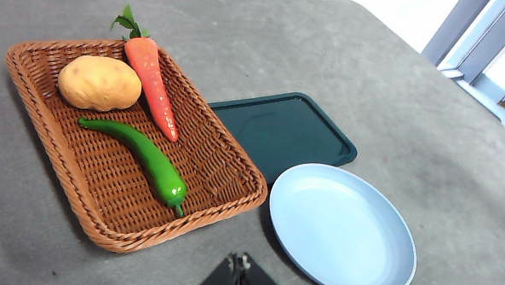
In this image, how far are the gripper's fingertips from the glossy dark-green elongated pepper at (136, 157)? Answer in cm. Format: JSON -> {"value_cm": 34.8}
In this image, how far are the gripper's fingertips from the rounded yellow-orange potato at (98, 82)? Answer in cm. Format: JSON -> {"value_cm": 38.1}
